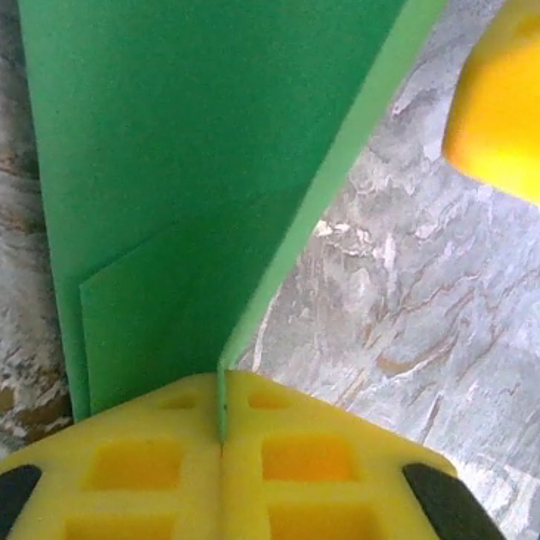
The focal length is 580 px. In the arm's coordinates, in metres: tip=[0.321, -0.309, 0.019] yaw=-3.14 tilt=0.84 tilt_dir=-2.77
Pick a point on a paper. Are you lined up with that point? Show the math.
Paper: at (202, 55)
Where the gripper would land if lowered vertically: (199, 396)
Error right in the image: about -0.007 m
Error up in the image: about 0.055 m
Image right, in the arm's axes = (cos(yaw), sin(yaw)) = (cos(-3.14), sin(-3.14)) = (-1.000, -0.002)
Image up, in the arm's axes = (-sin(yaw), cos(yaw)) = (0.002, -1.000)
Move = error right * image right + error up * image up = -0.007 * (-1.000, -0.002) + 0.055 * (0.002, -1.000) = (0.007, -0.055) m
Target = tip + move = (0.321, -0.309) + (0.007, -0.055) = (0.328, -0.364) m
Length of the move = sqrt(0.007^2 + (-0.055)^2) = 0.055 m
Lined up (within 0.02 m)? 0.055 >= 0.02, so no
